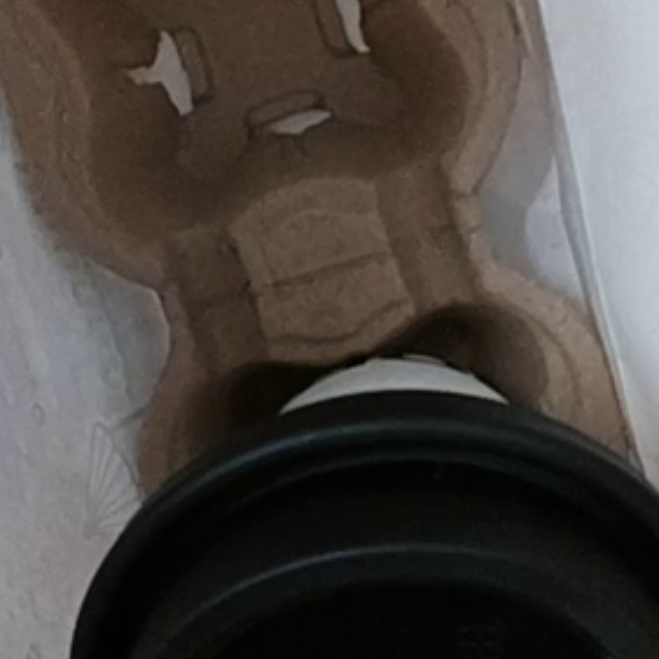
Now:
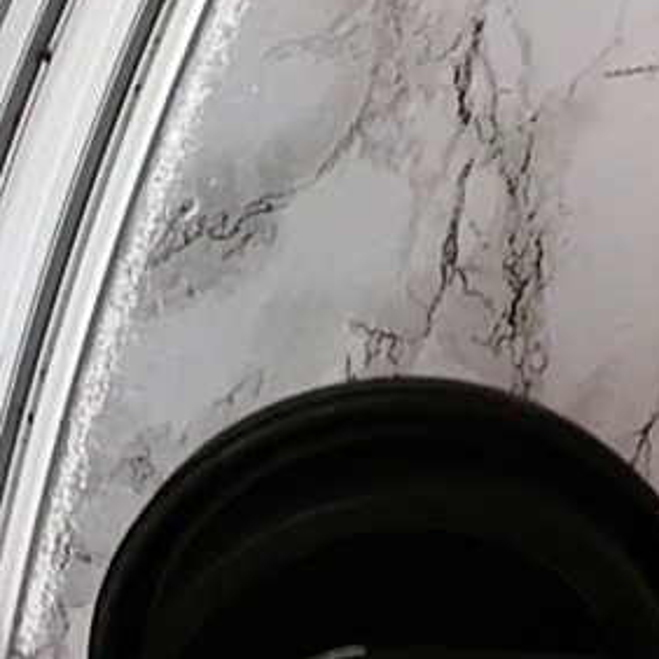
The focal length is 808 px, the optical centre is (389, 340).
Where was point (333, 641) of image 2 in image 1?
moved
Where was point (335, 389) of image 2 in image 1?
moved
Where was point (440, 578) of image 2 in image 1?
moved
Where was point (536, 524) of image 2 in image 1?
moved
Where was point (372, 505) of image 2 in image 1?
moved
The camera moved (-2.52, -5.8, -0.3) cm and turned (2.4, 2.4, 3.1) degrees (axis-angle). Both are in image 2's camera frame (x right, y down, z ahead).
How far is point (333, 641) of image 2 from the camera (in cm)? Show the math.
Same point in image 1: it moved, so can't triangulate
Depth by eye ~ 8.8 cm
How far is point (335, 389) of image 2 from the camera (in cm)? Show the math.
Same point in image 1: it moved, so can't triangulate
Depth by eye ~ 9.7 cm
